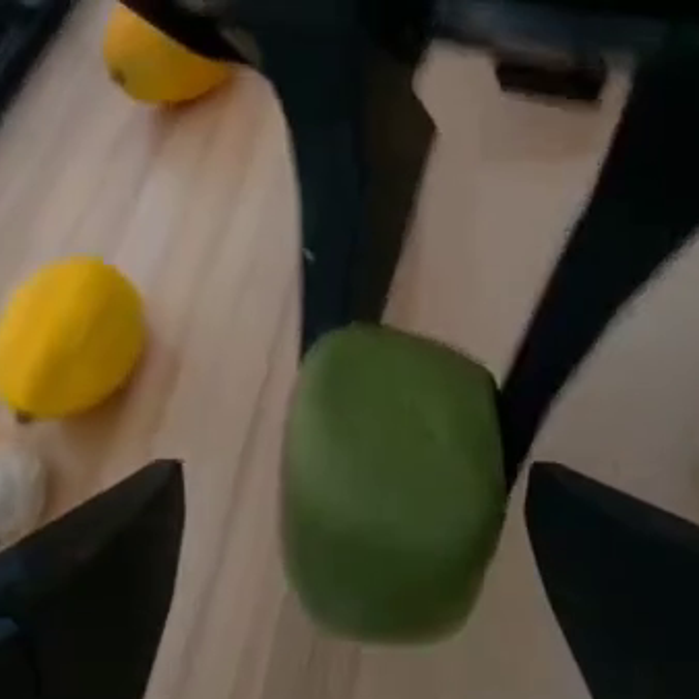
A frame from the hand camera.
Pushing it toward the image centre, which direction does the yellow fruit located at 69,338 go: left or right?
Right

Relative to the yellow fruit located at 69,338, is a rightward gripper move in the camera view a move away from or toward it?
Away from

